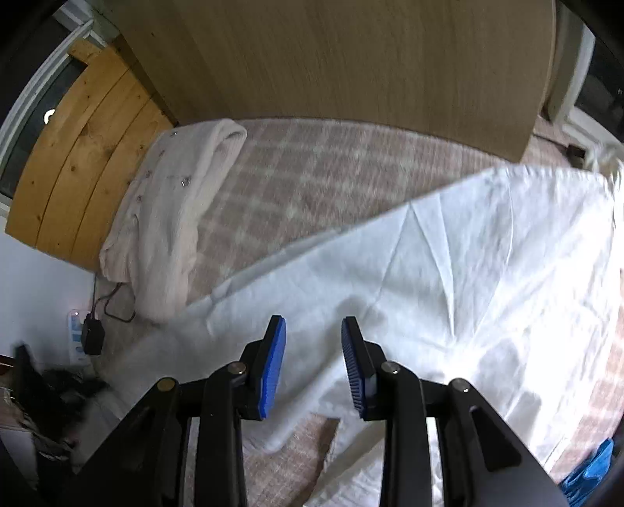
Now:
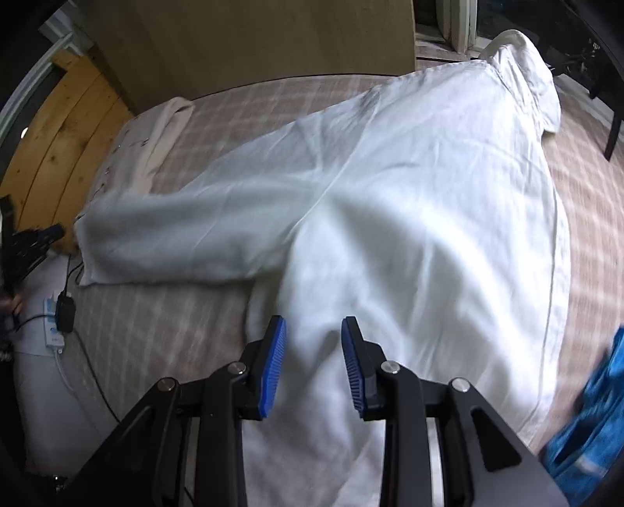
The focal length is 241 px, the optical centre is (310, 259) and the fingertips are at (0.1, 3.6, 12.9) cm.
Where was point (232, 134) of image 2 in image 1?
[306, 198]
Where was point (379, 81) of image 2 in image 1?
[483, 161]
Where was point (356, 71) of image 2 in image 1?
[458, 140]
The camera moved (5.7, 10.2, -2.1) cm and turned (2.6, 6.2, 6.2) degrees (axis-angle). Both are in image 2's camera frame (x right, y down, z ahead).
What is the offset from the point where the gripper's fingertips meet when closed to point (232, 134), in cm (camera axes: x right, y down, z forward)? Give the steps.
Same point in image 1: (306, 198)
Lens distortion: too large to triangulate
Depth by eye ≈ 24.9 cm
Right of the camera ≈ -9.3 cm
Down from the camera ≈ -14.9 cm
Offset = (right, down, depth) − fingertips = (-9.3, -14.9, 24.9) − (0.1, 3.6, 12.9) = (-9.4, -18.5, 12.0) cm
Between the fingers? no
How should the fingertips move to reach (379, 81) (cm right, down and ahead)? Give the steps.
Same point in image 1: (483, 161)
Lens distortion: too large to triangulate
Depth by eye ≈ 20.6 cm
Right of the camera ≈ 7.7 cm
Down from the camera ≈ -19.8 cm
Offset = (right, down, depth) − fingertips = (7.7, -19.8, 20.6) − (0.1, 3.6, 12.9) = (7.6, -23.4, 7.7) cm
Between the fingers? no
